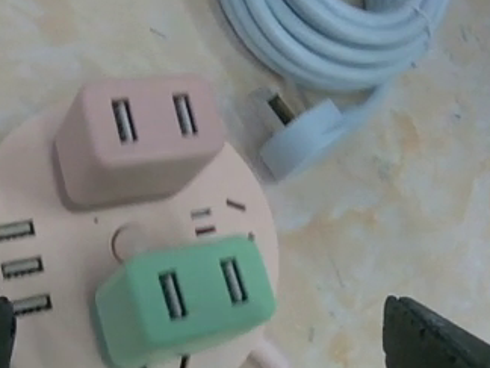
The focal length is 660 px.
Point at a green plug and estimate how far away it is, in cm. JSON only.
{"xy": [188, 296], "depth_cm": 16.9}
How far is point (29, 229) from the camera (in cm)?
20.6
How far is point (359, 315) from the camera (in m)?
0.28
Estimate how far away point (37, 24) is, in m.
0.26
